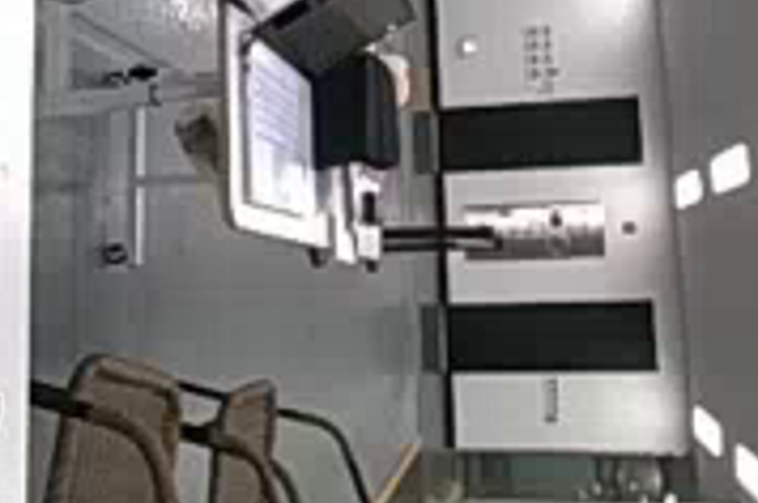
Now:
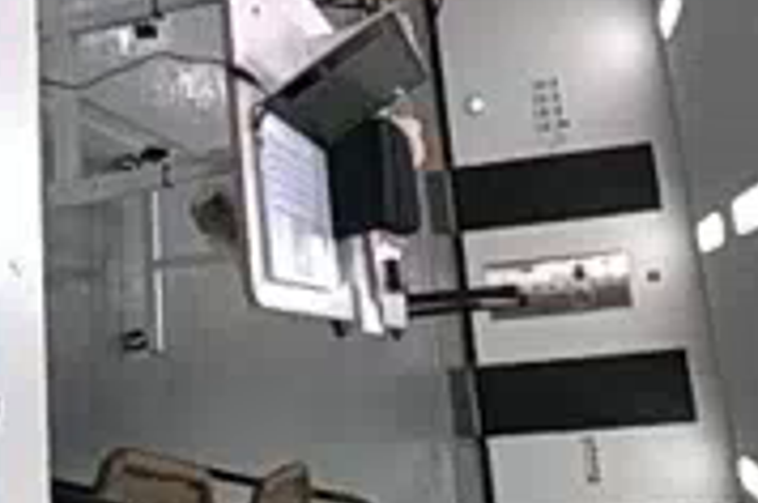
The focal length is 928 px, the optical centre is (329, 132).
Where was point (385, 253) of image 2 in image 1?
[363, 186]
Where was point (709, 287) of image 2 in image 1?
[681, 242]
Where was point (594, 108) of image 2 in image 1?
[584, 58]
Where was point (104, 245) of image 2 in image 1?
[89, 158]
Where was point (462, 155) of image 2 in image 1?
[449, 96]
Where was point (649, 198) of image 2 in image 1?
[631, 151]
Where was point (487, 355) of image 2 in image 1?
[459, 294]
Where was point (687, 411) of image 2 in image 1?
[649, 360]
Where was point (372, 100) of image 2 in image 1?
[361, 35]
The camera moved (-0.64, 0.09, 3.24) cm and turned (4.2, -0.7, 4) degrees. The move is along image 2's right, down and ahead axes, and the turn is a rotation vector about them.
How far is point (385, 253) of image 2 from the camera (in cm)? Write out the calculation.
Same point in image 1: (363, 186)
Lens distortion: small
Without the rotation = (363, 186) rotated by (-4.2, 0.7, -4) degrees = (381, 252)
Parallax in x = 381 − 385 = -4 px, too small to triangulate
Depth ≈ 205.2 cm
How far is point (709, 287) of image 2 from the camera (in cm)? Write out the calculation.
Same point in image 1: (681, 242)
Lens distortion: small
Without the rotation = (681, 242) rotated by (-4.2, 0.7, -4) degrees = (707, 287)
Parallax in x = 707 − 709 = -2 px, too small to triangulate
Depth ≈ 823.8 cm
